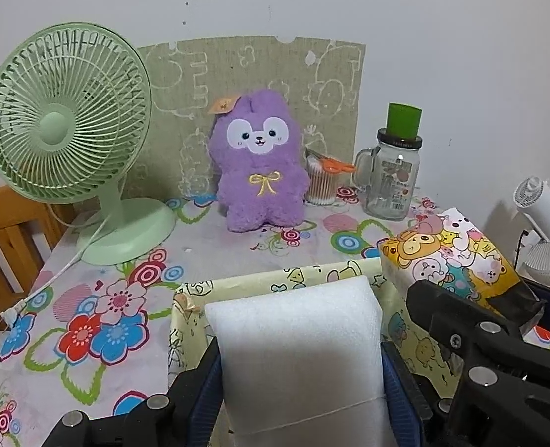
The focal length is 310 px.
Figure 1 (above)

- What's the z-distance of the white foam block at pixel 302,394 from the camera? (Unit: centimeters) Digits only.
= 9.1
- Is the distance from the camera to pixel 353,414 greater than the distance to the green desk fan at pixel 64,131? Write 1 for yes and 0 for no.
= 0
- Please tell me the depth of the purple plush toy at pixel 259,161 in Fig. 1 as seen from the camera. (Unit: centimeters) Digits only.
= 42.3
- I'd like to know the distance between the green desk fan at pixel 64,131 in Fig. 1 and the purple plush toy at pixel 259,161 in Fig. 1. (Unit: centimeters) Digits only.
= 26.1
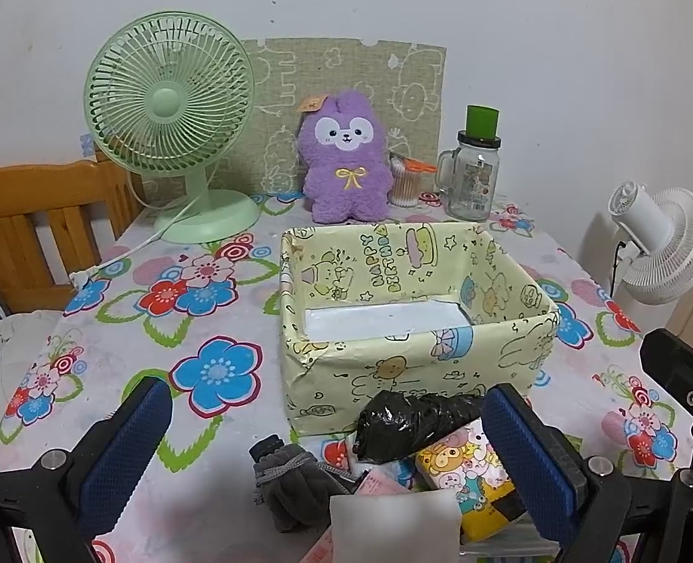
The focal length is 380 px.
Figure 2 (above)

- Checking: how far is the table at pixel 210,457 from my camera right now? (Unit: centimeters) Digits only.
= 24.4
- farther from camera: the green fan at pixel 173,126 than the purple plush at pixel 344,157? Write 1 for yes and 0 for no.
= 0
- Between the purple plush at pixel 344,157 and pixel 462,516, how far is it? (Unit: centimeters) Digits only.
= 48.7
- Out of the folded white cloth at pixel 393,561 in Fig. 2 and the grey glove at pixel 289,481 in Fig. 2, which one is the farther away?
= grey glove
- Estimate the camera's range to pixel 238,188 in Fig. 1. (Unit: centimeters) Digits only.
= 42.7
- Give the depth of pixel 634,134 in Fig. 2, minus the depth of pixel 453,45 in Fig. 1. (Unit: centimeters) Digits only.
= 21.7
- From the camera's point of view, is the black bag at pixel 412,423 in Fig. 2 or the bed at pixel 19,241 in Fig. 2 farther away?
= bed
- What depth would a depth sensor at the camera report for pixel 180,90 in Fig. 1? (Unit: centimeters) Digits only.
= 46.1
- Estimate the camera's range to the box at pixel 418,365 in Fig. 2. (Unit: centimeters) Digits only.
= 22.9
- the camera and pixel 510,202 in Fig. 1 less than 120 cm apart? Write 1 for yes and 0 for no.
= 1
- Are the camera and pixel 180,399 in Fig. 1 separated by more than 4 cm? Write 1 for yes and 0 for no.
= 1
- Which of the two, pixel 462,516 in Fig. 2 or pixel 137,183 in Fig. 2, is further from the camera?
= pixel 137,183 in Fig. 2
